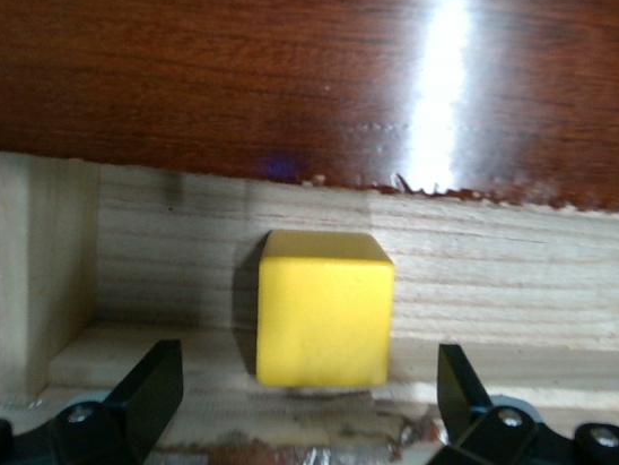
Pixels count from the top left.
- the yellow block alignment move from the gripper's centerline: 0.4 centimeters right and 2.7 centimeters up
